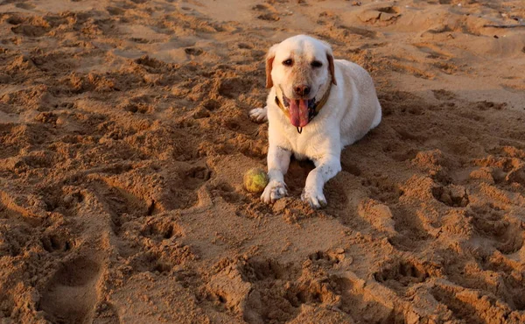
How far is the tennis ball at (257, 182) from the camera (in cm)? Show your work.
Endpoints: (255, 167), (255, 193)
Physical size ≈ 20.4 cm
Apparent size = 193 − 167 = 26 px
Focal length ≈ 530 px
Depth = focal length × physical size ÷ apparent size = 530 × 20.4 ÷ 26 = 415.8 cm
